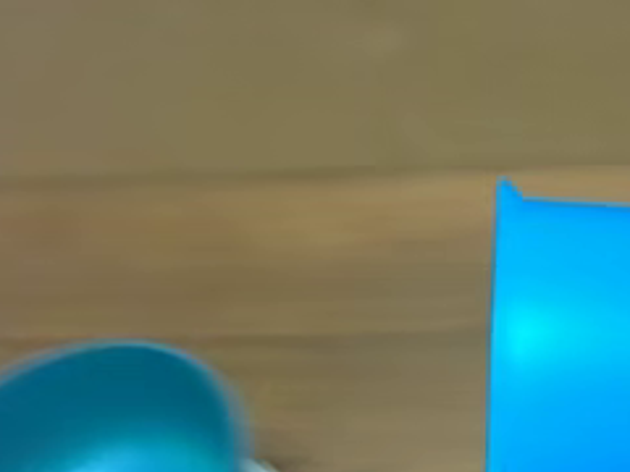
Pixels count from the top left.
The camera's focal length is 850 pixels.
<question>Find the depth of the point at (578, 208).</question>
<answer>5.0 inches</answer>
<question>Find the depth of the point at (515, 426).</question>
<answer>3.9 inches</answer>
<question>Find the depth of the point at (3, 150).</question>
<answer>29.0 inches</answer>
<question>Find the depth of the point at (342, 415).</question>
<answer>19.5 inches</answer>
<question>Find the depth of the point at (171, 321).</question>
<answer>23.3 inches</answer>
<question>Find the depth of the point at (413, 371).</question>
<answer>19.8 inches</answer>
